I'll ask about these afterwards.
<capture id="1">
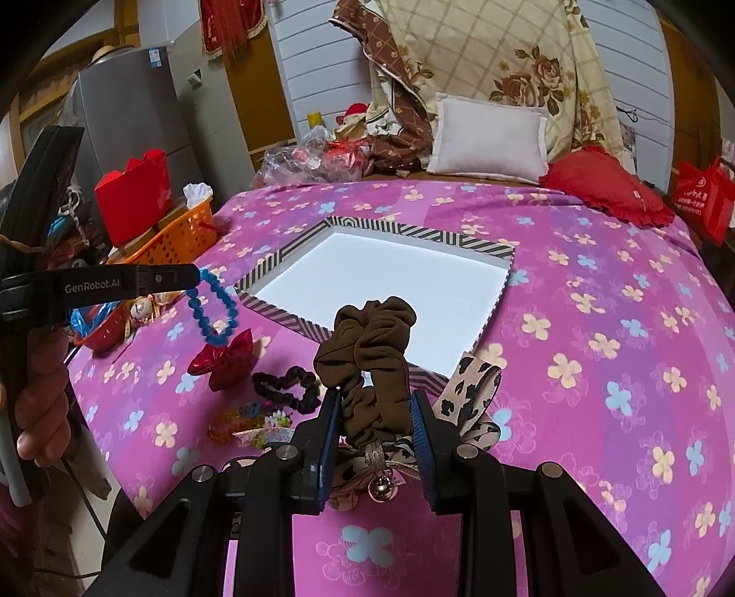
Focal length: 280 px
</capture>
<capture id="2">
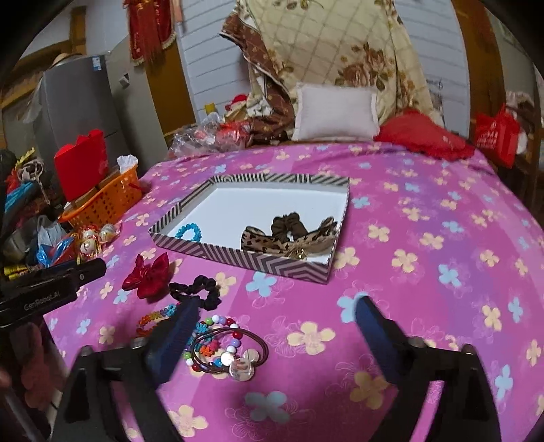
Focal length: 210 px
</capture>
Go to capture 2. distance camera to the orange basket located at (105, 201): 47.2 cm
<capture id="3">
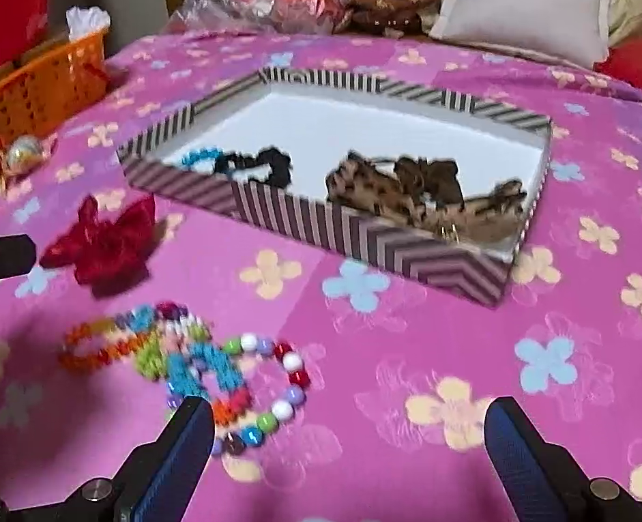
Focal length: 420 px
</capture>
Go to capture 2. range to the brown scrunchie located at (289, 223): 30.4 cm
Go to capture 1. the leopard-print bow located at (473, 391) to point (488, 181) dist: 85.1 cm
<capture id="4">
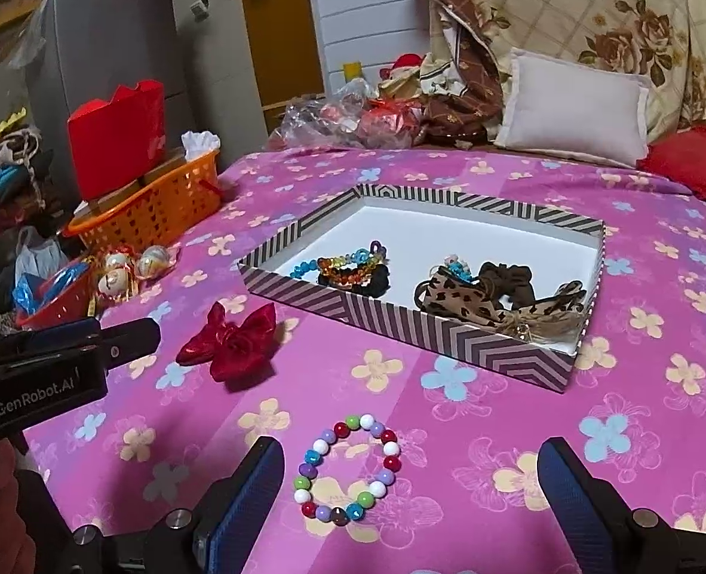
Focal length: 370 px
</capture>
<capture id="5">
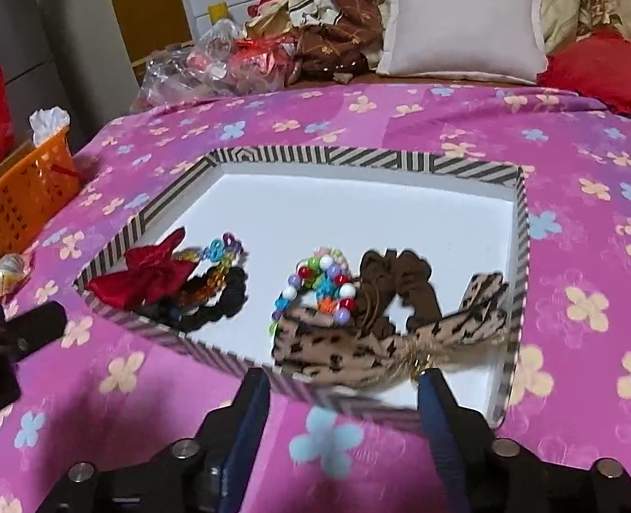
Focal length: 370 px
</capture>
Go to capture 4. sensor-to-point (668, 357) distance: 20.7 cm
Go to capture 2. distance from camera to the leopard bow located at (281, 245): 26.6 cm
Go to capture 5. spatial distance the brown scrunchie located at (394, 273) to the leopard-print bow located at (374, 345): 6.1 cm
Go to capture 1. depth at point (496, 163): 72.4 cm
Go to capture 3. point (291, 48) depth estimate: 68.9 cm
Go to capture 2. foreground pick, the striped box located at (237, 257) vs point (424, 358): point (424, 358)
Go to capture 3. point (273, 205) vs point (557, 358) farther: point (273, 205)
